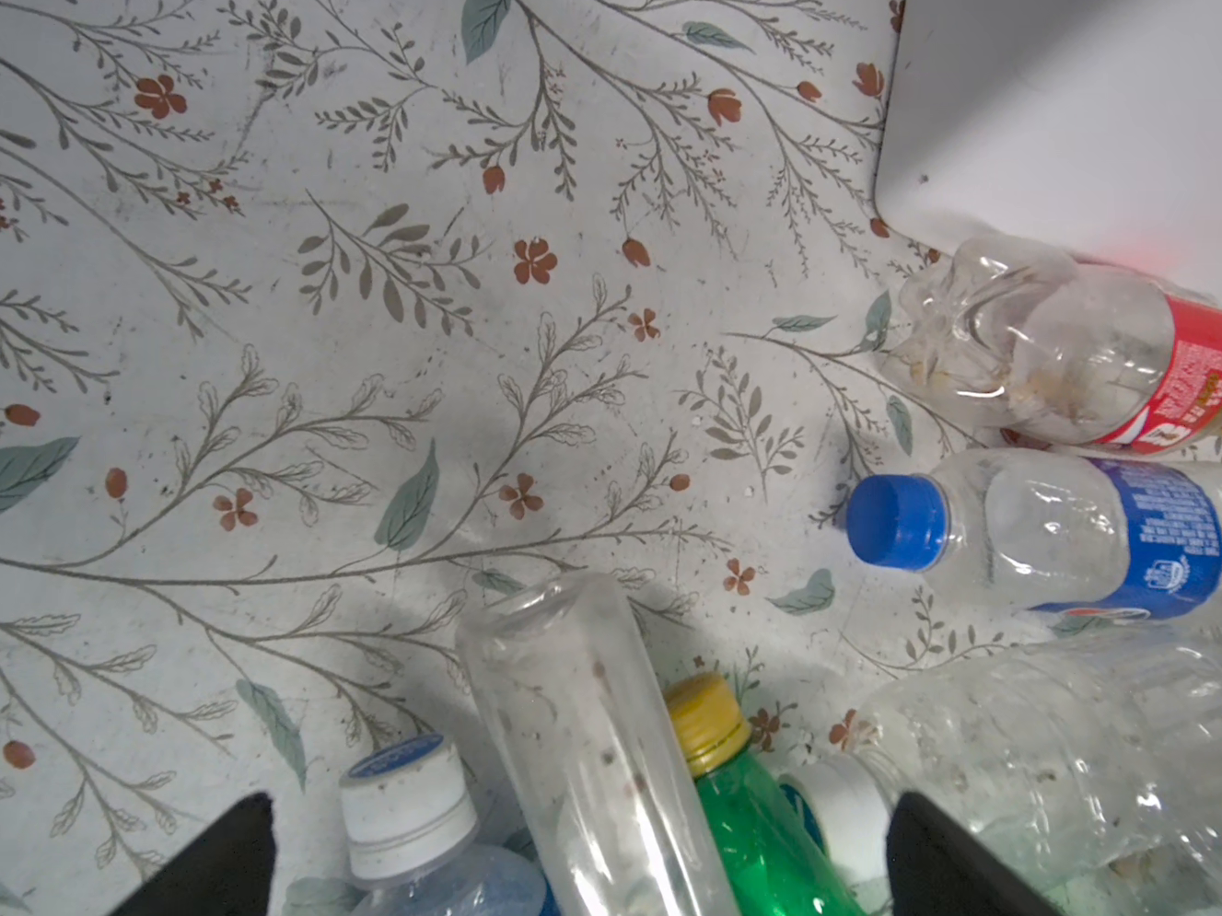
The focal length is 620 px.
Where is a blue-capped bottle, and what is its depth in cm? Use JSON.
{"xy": [1028, 529], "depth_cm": 20.2}
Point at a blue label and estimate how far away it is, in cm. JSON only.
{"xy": [1175, 549], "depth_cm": 20.3}
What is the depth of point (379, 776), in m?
0.148
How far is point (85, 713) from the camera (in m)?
0.173
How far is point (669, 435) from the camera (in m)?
0.226
